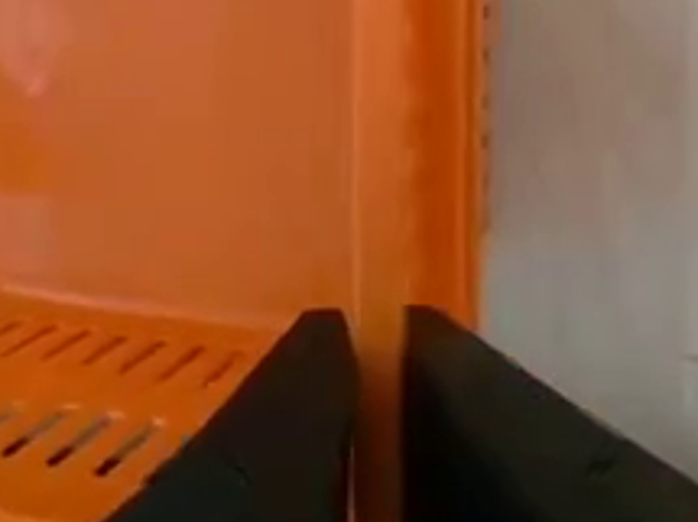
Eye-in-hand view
<question>Tell me if the surface at <641, 59> is beyond 42 cm from the camera. Return a boolean.</question>
<answer>False</answer>
<question>Which is closer to where the photo was taken from, the surface at <313, 504> or the surface at <647, 257>? Use a full sentence.</question>
<answer>Of the surface at <647, 257> and the surface at <313, 504>, the one nearer the lens is the surface at <313, 504>.</answer>
<question>Which one is closer up, the surface at <14, 267> or the surface at <316, 465>? Use a full sentence.</question>
<answer>Of the surface at <14, 267> and the surface at <316, 465>, the lower depth value goes to the surface at <316, 465>.</answer>
